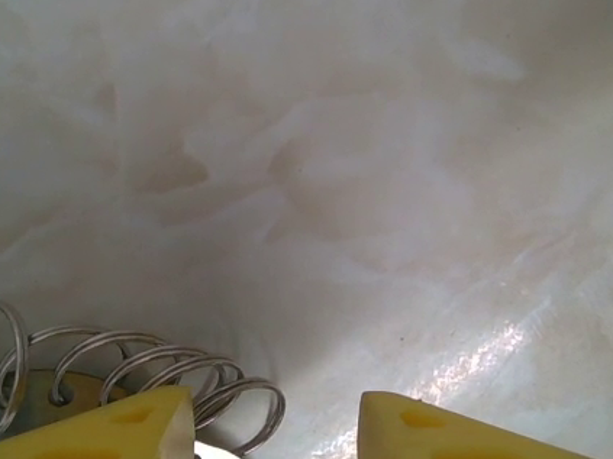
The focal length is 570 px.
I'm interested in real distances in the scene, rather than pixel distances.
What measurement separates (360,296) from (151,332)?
4.2cm

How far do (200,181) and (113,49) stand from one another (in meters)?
0.029

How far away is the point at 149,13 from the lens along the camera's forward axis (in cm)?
10.1

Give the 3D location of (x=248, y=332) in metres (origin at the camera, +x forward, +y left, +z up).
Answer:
(0.114, 0.012, -0.020)

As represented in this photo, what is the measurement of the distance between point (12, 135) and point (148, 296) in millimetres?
38

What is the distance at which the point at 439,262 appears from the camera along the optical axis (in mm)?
122

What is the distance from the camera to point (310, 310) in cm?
11.7

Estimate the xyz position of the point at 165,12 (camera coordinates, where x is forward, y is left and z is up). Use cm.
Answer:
(10.2, 2.6, 4.0)

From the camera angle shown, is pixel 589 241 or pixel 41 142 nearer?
pixel 41 142

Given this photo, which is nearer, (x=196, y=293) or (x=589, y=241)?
(x=196, y=293)

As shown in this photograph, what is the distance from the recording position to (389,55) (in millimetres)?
114

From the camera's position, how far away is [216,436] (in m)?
0.115

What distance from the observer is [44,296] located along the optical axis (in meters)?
0.103

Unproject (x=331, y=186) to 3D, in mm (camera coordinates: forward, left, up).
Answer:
(114, -5, 9)

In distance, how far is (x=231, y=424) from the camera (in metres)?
0.116

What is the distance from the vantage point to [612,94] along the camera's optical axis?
0.419 feet

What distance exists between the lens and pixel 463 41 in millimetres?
117

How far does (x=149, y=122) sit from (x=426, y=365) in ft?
0.251

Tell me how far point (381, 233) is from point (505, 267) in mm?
30

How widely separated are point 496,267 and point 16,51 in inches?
4.12
